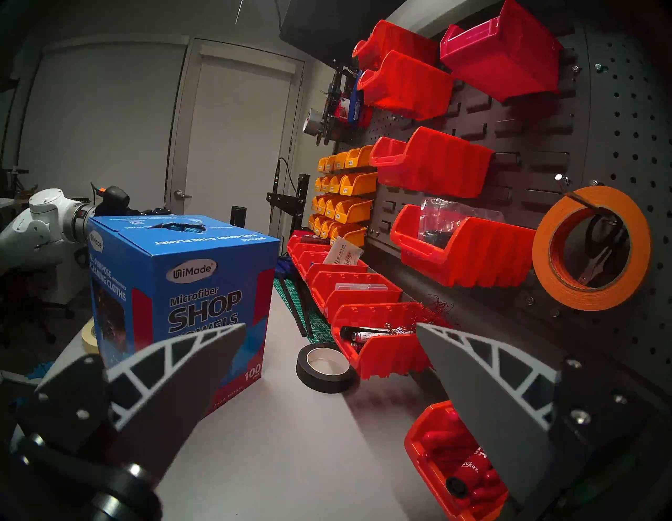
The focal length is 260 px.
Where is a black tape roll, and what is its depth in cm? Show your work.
Position in the image: (323, 368)
Edges: (304, 347), (343, 391)
Size in pixels = √((343 - 304)² + (391 - 347)²) = 59 px
Actual size ≈ 10.8 cm
Depth = focal length · actual size / size in pixels = 260 · 10.8 / 59 = 47.6 cm
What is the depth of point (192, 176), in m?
2.27
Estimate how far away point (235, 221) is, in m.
1.03
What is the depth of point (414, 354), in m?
0.35
